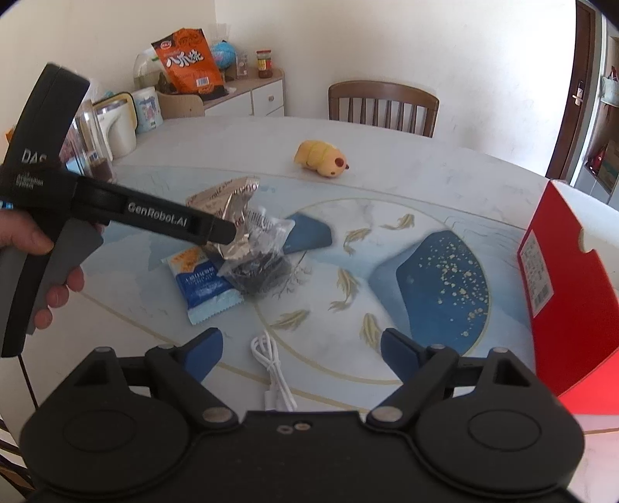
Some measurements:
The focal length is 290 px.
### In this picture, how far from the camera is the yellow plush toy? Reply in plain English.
Approximately 0.387 m.

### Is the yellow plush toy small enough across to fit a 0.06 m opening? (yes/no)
Yes

